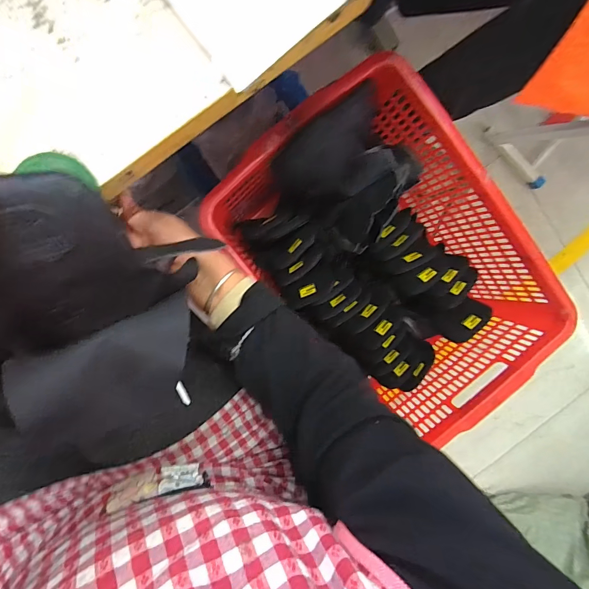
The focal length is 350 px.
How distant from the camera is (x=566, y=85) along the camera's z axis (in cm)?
49.3

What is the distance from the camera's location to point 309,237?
0.638 meters

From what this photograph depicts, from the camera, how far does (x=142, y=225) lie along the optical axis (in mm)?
389

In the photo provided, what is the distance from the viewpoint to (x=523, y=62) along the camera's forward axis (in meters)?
0.490

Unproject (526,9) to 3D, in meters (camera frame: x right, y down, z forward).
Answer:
(0.285, -0.351, 0.455)

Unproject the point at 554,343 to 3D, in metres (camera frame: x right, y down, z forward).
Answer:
(0.458, 0.088, 0.641)

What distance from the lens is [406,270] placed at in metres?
0.666

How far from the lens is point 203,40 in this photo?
0.273 m

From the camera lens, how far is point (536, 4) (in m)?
0.444

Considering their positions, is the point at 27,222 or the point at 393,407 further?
the point at 393,407

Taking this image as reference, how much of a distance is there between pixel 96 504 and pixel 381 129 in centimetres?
73.4

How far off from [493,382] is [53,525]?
27.18 inches

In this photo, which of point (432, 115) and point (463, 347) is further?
point (463, 347)

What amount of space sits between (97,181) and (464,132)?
109.6cm

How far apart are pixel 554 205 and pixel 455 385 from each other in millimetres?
757

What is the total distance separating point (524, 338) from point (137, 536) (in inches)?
27.80

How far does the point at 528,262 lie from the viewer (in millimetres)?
634

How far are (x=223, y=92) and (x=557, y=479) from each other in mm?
1482

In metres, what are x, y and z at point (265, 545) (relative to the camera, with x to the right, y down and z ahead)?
(-0.016, 0.137, 0.190)

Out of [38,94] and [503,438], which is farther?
[503,438]

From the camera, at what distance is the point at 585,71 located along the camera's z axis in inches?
18.65

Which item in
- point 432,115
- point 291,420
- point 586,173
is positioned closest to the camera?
point 291,420

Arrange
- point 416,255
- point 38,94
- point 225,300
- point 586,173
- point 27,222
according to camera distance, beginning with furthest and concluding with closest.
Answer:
1. point 586,173
2. point 416,255
3. point 225,300
4. point 38,94
5. point 27,222
